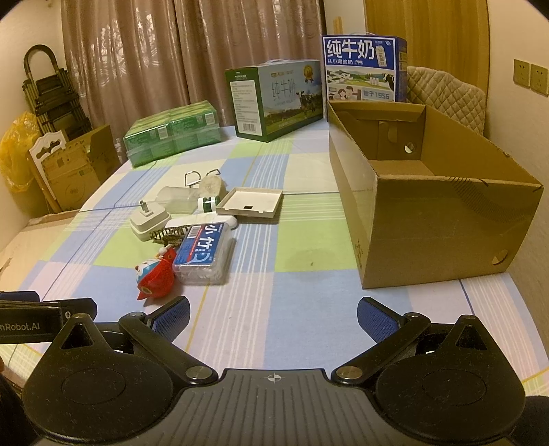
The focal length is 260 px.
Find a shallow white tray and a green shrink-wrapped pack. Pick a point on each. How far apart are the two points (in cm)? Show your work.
Shallow white tray: pixel (252, 202), depth ≈ 40.2 cm
Green shrink-wrapped pack: pixel (171, 136), depth ≈ 61.4 cm
Difference across the image ≈ 32.7 cm
Depth difference = 61.4 - 40.2 = 21.2 cm
Straight-line distance = √(difference across the image² + depth difference²) = √(32.7² + 21.2²) = 39.0 cm
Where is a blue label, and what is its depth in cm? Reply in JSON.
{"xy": [203, 254], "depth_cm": 28.7}
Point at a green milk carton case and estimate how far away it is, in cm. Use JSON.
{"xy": [274, 97], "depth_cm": 58.5}
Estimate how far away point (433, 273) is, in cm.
23.8
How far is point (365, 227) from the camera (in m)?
0.230
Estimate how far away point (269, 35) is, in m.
1.174
